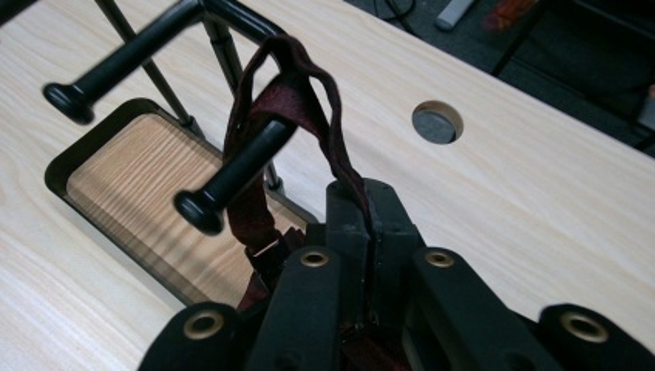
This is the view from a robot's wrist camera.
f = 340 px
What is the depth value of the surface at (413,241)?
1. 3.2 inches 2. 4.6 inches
1
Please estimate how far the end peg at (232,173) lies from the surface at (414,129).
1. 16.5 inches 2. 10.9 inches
2
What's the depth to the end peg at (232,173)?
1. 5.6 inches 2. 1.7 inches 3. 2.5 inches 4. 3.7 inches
3
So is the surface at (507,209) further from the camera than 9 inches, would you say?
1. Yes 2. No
1
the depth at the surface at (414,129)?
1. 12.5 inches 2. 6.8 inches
1
